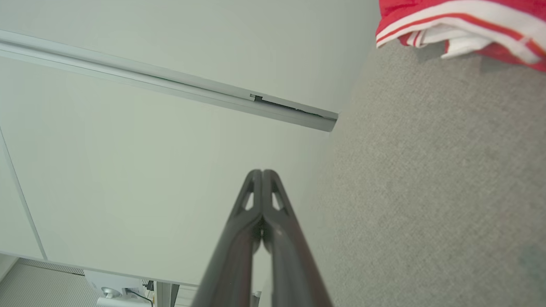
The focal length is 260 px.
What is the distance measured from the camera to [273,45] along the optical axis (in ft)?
2.11

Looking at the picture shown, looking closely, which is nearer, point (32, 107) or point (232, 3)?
point (232, 3)

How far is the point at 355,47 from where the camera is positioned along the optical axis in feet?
2.12

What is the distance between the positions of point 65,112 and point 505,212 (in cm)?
96.9

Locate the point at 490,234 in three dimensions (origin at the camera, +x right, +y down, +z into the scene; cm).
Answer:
(12.6, 4.7, 14.5)

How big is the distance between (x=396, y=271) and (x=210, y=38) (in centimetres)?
62.4

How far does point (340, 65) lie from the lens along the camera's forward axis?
2.193 ft

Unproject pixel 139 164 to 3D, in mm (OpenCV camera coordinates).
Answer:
(-444, 37, 839)

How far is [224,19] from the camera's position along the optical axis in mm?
608

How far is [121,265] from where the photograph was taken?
1.15 m

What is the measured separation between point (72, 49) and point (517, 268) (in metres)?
0.89

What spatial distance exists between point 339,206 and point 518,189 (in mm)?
206

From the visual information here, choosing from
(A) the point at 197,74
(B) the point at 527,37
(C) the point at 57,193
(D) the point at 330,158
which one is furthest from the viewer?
(C) the point at 57,193

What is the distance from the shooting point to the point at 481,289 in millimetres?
142

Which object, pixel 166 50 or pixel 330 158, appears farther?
pixel 166 50

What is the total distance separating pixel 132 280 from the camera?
3.786ft

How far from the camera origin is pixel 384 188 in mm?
246

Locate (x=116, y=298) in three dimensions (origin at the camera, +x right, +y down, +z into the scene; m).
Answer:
(-0.789, 0.734, 1.219)

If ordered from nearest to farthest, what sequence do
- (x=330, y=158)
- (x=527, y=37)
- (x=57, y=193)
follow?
1. (x=527, y=37)
2. (x=330, y=158)
3. (x=57, y=193)

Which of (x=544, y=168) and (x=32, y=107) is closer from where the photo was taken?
(x=544, y=168)

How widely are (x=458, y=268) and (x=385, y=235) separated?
2.85 inches

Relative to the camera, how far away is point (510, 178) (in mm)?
141

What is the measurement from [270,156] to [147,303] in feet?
3.44
